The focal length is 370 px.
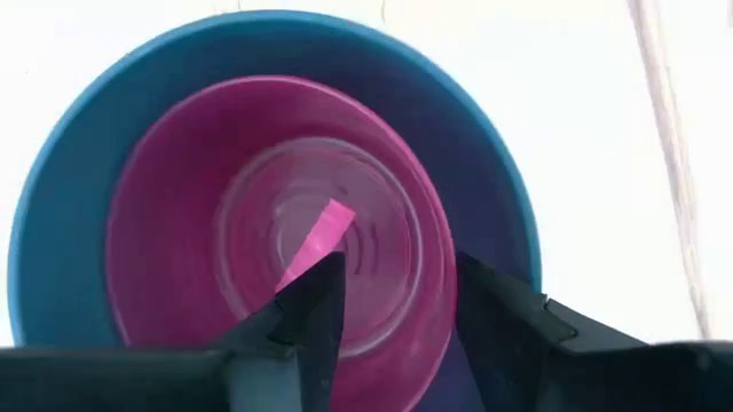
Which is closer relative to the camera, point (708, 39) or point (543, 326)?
point (543, 326)

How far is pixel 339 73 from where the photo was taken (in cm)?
10.5

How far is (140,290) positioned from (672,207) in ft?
0.778

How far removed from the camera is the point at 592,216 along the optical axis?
7.36 inches

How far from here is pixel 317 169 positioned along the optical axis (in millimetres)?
156

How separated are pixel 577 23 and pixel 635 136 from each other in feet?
0.208

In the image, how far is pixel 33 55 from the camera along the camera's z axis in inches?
8.70

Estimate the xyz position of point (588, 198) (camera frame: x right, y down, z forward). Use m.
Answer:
(0.112, -0.004, 0.187)

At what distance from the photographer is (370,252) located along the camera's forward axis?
15.5 cm

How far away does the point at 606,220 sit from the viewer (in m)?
0.186

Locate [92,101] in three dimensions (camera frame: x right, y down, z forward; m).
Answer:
(-0.070, -0.027, 0.094)

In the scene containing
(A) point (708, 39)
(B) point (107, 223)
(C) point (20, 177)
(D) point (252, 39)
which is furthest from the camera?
(C) point (20, 177)

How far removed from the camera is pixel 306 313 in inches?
2.64

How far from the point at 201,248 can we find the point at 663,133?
222 mm

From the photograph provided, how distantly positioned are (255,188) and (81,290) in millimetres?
69

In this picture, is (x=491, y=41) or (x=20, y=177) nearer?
(x=491, y=41)

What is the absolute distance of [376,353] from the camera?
0.134m
